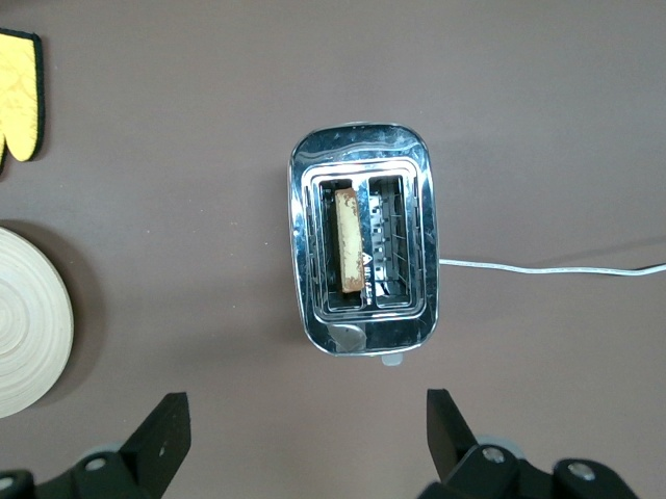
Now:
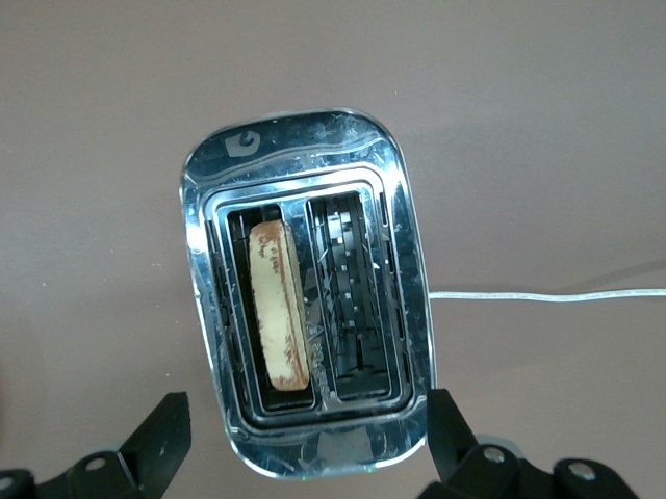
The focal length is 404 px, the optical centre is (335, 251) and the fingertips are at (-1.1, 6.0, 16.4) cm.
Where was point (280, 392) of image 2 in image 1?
[341, 297]
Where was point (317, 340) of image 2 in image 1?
[367, 266]
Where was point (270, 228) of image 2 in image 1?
[349, 190]
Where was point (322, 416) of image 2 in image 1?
[365, 314]
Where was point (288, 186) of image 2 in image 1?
[358, 168]
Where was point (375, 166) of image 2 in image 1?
[413, 160]
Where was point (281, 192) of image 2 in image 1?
[353, 171]
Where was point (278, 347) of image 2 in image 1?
[353, 258]
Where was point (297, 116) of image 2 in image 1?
[368, 126]
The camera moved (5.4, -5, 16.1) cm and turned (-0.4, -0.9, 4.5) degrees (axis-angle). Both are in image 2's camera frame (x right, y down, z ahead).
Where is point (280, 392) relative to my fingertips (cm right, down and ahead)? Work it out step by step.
In image 1: (341, 297)
Lens distortion: small
Corrected for the turn = (341, 297) rotated by (0.4, 0.9, -4.5) degrees = (351, 293)
Shift in y = 293 − 392 = -99 px
Pixels from centre = 293 − 251 = 42 px
Depth = (focal length × move down − pixels from centre × move ahead) ÷ shift = (404 × (-5) − 42 × 16.1) ÷ (-99) = (-2020 − 676.2) ÷ (-99) = -2696.2 ÷ (-99) = 27.2 cm
Right of the camera = (x − centre x) × depth ÷ focal length = (280 − 335) × 27.2 ÷ 404 = -3.7 cm
Down from the camera = (y − centre y) × depth ÷ focal length = (392 − 251) × 27.2 ÷ 404 = 9.5 cm
Offset = (right, down, depth) − fingertips = (-3.7, 9.5, 27.2) − (-1.1, 6.0, 16.4) = (-2.6, 3.5, 10.8) cm
Between the fingers? no
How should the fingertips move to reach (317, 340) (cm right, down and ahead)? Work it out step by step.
In image 1: (367, 266)
Lens distortion: small
Corrected for the turn = (367, 266) rotated by (0.4, 0.9, -4.5) degrees = (374, 260)
Shift in y = 260 − 340 = -80 px
Pixels from centre = 260 − 251 = 9 px
Depth = (focal length × move down − pixels from centre × move ahead) ÷ shift = (404 × (-5) − 9 × 16.1) ÷ (-80) = (-2020 − 144.9) ÷ (-80) = -2164.9 ÷ (-80) = 27.1 cm
Right of the camera = (x − centre x) × depth ÷ focal length = (317 − 335) × 27.1 ÷ 404 = -1.2 cm
Down from the camera = (y − centre y) × depth ÷ focal length = (340 − 251) × 27.1 ÷ 404 = 6.0 cm
Offset = (right, down, depth) − fingertips = (-1.2, 6.0, 27.1) − (-1.1, 6.0, 16.4) = (-0.1, 0.0, 10.7) cm
Between the fingers? no
